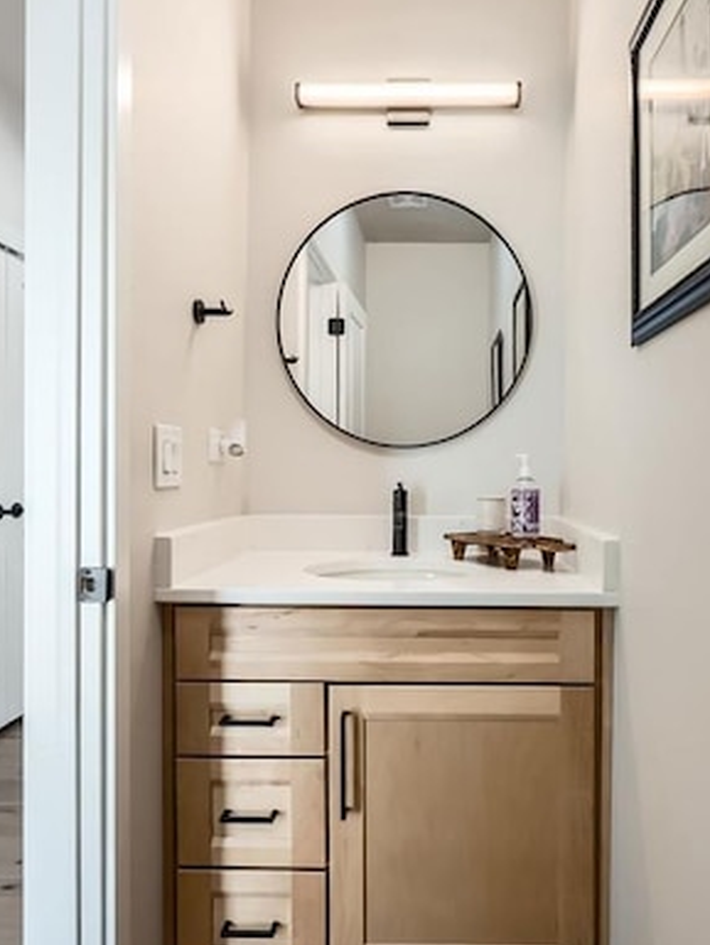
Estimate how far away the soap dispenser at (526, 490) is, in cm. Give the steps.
Edges: (525, 454), (524, 536)
True span ≈ 20.6 cm
Span in pixels = √((525 − 524)² + (536 − 454)²) = 82 px
Focal length ≈ 810 px
Depth = focal length × true span ÷ span in pixels = 810 × 20.6 ÷ 82 = 203.5 cm
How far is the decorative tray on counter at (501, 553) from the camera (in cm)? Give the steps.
Edges: (443, 536), (576, 548)
True span ≈ 31.6 cm
Span in pixels = √((576 − 443)² + (548 − 536)²) = 134 px
Depth = focal length × true span ÷ span in pixels = 810 × 31.6 ÷ 134 = 191.0 cm
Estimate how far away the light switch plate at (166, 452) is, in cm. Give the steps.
Edges: (168, 424), (167, 489)
True span ≈ 12.5 cm
Span in pixels = √((168 − 167)² + (489 − 424)²) = 65 px
Depth = focal length × true span ÷ span in pixels = 810 × 12.5 ÷ 65 = 155.8 cm
